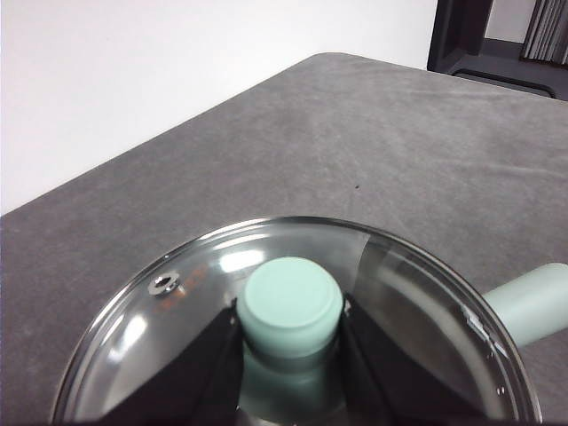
Question: If you measured straight from point (x=73, y=208) to point (x=21, y=27) with a ruler, what would you get?
Answer: Somewhere around 18.3 cm.

Question: What's the distance to point (x=503, y=290) from the camera position?
Answer: Approximately 19.9 cm.

Question: If you measured from the camera, would point (x=390, y=50) or point (x=376, y=106) be closer?
Answer: Point (x=376, y=106) is closer.

Question: distance point (x=390, y=50) and point (x=23, y=266)
Answer: Approximately 96.8 cm.

